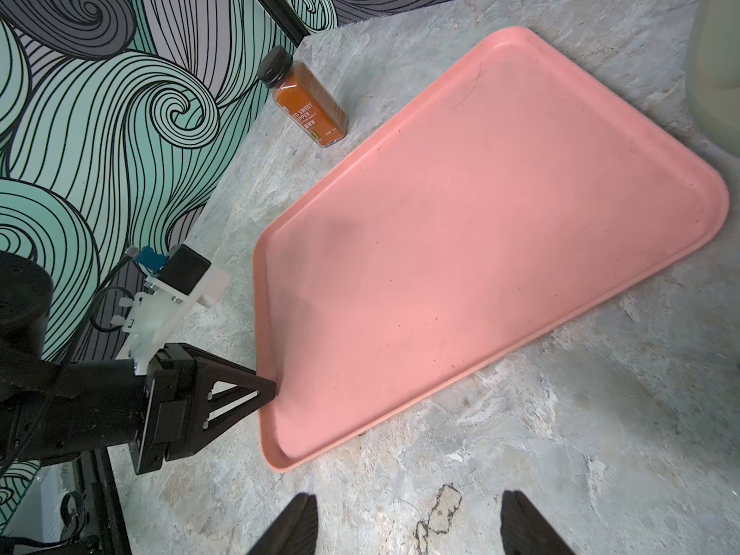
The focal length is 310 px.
Query: Please work out how wide the spice bottle near (311,104) is. Measure in cm. Number only.
Result: 5.3
Query: camera to the spice bottle near (311,104) distance pls
Measure in cm. Number only.
Result: 36.9
